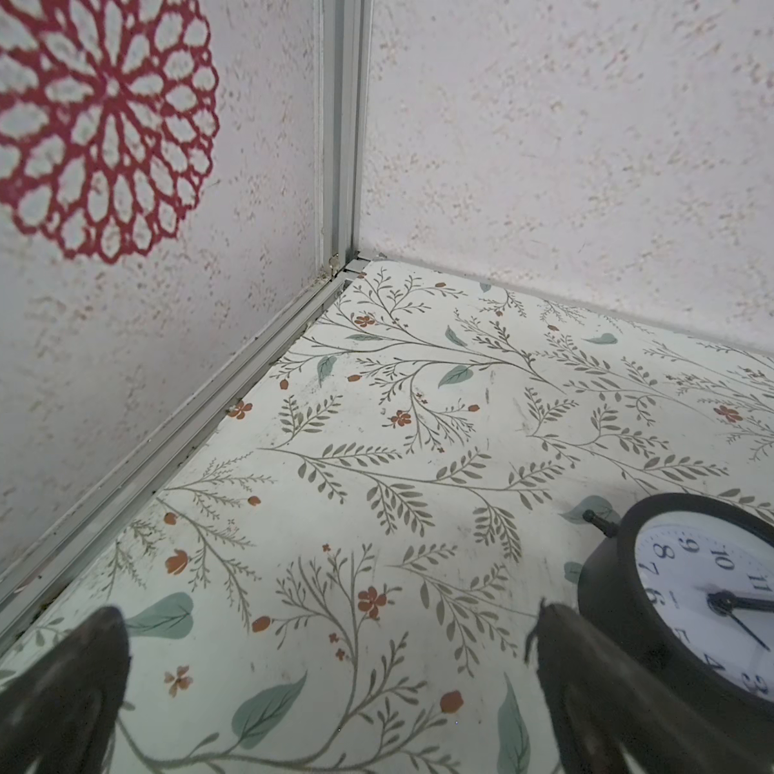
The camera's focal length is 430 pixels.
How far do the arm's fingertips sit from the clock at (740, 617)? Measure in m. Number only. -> 0.176
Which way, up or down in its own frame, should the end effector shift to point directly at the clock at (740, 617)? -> down
